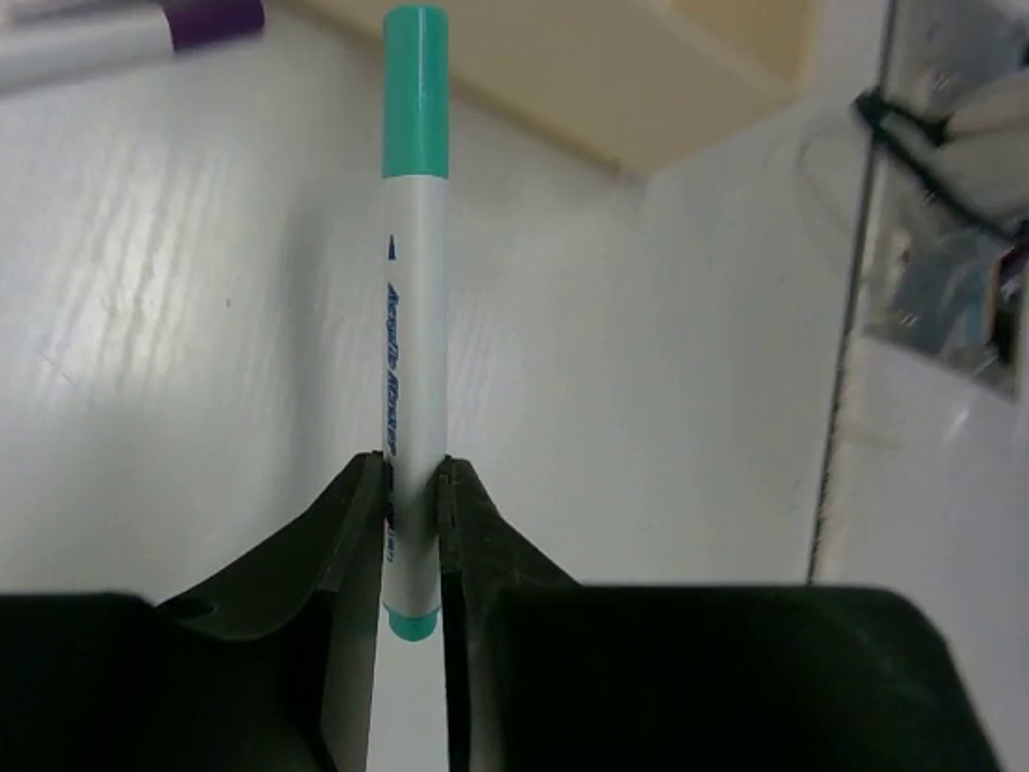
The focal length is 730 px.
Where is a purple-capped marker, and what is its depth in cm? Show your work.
Position in the image: (84, 49)
Endpoints: (44, 32), (54, 81)
Span in the image = √((54 - 44)² + (81 - 32)²) = 50 px
Real span ≈ 1.4 cm
Distance = focal length · real span / span in the image = 730 · 1.4 / 50 = 20.4 cm
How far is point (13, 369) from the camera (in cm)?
20.1
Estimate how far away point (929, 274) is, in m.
0.35
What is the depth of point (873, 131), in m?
0.35
